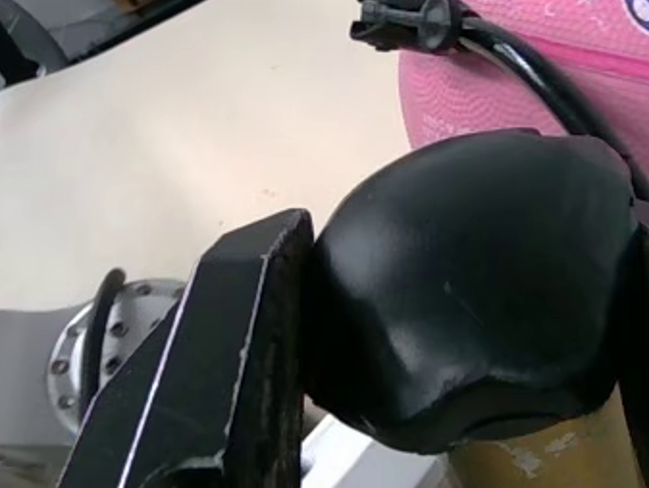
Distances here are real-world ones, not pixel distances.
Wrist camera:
straight-line distance the point at (536, 388) to the point at (195, 166) = 0.41 m
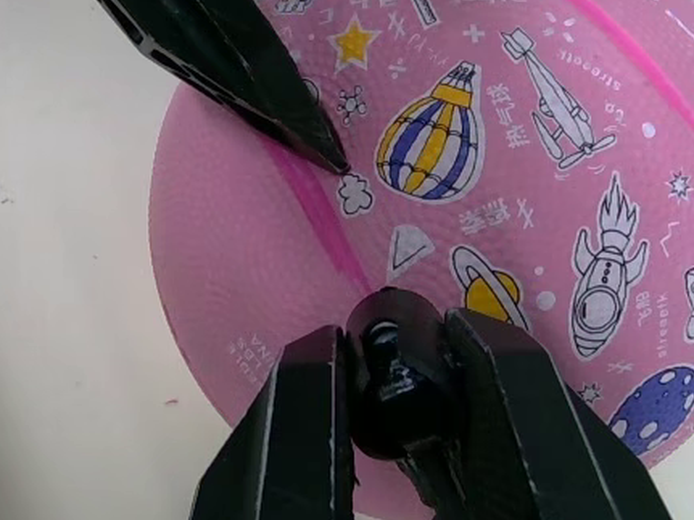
straight-line distance the point at (306, 480) to the point at (433, 156) = 0.07 m
